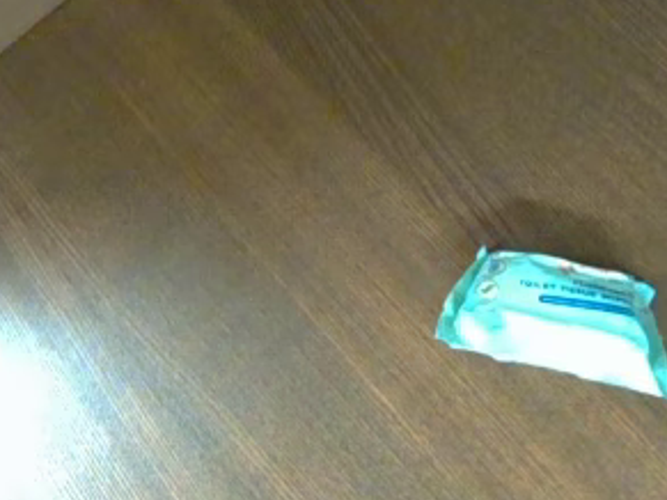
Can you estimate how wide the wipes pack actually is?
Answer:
I'd say 59 mm.
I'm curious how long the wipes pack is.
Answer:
About 113 mm, I think.
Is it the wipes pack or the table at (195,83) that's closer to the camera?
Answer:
The wipes pack is in front.
